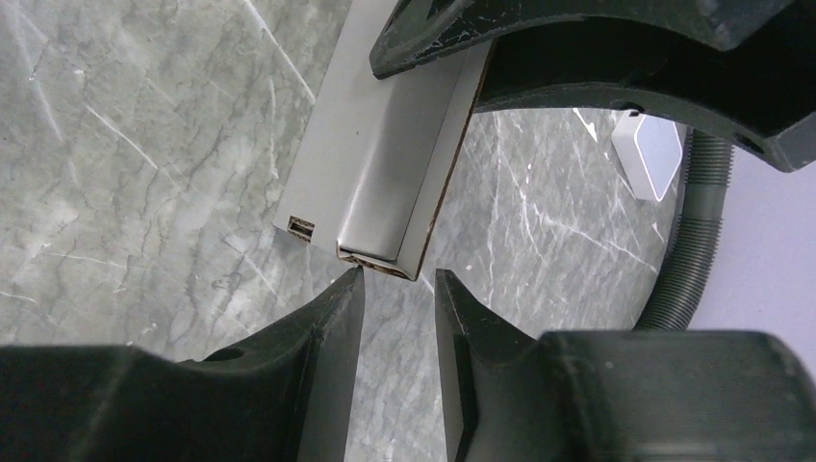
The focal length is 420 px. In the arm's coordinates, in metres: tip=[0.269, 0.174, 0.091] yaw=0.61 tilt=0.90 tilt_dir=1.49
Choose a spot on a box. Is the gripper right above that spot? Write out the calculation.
Box: pixel (385, 155)
Spot straight below the gripper: (300, 235)
Error right in the picture ≈ -0.001 m
Error up in the picture ≈ 0.044 m
Picture right, in the arm's axes = (cos(yaw), sin(yaw)) = (cos(0.61), sin(0.61)) = (0.820, 0.573)
Picture up, in the arm's axes = (-sin(yaw), cos(yaw)) = (-0.573, 0.820)
Move = error right × picture right + error up × picture up = -0.001 × (0.820, 0.573) + 0.044 × (-0.573, 0.820) = (-0.026, 0.036) m
New position = tip + move = (0.269, 0.174) + (-0.026, 0.036) = (0.243, 0.210) m
Distance to move = √((-0.026)² + 0.036²) = 0.044 m
Lined up (within 0.02 m)? 0.044 ≥ 0.02, so no
